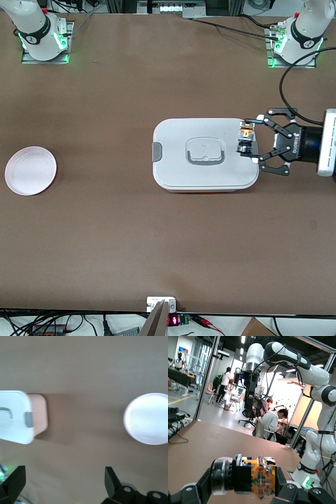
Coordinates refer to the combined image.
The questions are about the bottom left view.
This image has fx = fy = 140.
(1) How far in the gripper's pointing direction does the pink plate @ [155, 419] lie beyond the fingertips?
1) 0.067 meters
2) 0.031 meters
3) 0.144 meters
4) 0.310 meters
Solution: 4
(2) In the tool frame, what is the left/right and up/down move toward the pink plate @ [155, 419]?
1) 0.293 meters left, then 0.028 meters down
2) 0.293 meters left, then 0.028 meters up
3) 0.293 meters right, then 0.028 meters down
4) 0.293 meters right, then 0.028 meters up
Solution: 4
